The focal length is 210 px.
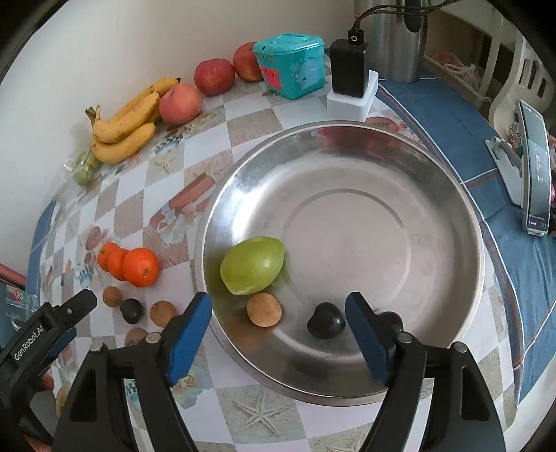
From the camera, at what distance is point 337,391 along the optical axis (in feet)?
0.354

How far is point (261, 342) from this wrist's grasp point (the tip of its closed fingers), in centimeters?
4.4

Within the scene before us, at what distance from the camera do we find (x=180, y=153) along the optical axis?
255mm

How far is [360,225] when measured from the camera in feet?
0.569

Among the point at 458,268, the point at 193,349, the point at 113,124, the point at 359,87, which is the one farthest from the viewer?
the point at 113,124

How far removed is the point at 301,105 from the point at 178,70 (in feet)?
0.938

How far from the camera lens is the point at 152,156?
0.271 m

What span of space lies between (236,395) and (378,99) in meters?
0.383

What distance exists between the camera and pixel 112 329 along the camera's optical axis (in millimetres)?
186

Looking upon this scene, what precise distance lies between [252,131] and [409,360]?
0.875ft

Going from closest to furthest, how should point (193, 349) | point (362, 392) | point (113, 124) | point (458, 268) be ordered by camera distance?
point (193, 349), point (362, 392), point (458, 268), point (113, 124)

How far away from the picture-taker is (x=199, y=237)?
0.537ft

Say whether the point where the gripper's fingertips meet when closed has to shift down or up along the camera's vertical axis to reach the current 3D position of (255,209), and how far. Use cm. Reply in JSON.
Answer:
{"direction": "up", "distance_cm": 6.4}

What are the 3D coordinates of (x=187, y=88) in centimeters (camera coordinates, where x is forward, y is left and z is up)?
(24.4, 13.7, 23.0)

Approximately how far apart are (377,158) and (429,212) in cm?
7.2

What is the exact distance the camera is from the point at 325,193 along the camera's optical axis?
191mm

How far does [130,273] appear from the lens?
6.60 inches

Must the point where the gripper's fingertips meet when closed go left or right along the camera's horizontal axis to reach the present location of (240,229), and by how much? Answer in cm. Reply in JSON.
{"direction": "left", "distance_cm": 3.3}

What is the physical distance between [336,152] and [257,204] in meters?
0.093

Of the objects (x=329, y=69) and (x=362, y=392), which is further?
(x=329, y=69)

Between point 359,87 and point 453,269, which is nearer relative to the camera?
point 453,269

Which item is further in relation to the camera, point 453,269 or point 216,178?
point 216,178

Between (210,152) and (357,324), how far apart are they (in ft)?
0.800

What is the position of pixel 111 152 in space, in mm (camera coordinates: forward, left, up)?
(276, 302, 158)

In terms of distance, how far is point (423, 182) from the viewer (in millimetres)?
159

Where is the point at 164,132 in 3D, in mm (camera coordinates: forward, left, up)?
(295, 191, 181)

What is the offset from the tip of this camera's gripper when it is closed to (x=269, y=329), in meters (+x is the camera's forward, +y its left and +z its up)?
(0.026, 0.007, -0.033)
